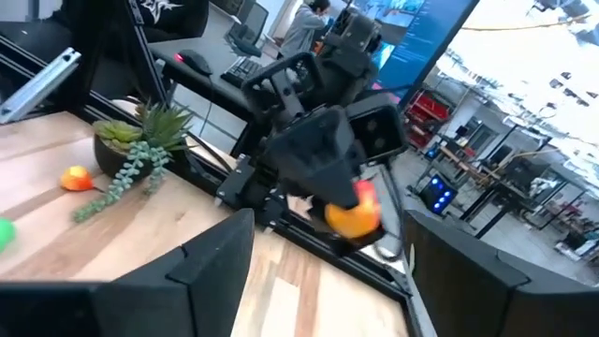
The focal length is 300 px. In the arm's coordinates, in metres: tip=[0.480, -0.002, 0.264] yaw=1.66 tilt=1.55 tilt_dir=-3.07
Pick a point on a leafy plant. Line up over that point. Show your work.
Leafy plant: pixel (119, 134)
Where the gripper would land: below the picture
Gap right in the picture ≈ -0.202 m
Gap up in the picture ≈ 0.328 m
Picture right, in the arm's axes = (cos(yaw), sin(yaw)) = (cos(1.66), sin(1.66)) = (-0.089, 0.996)
Picture up, in the arm's axes = (-sin(yaw), cos(yaw)) = (-0.996, -0.089)
Move = gap right × picture right + gap up × picture up = -0.202 × (-0.089, 0.996) + 0.328 × (-0.996, -0.089) = (-0.309, -0.230) m
Target = tip + move = (0.480, -0.002) + (-0.309, -0.230) = (0.171, -0.232) m
Length of the move = √((-0.309)² + (-0.230)²) = 0.385 m
Lined up already (within 0.02 m)? 0.385 ≥ 0.02, so no
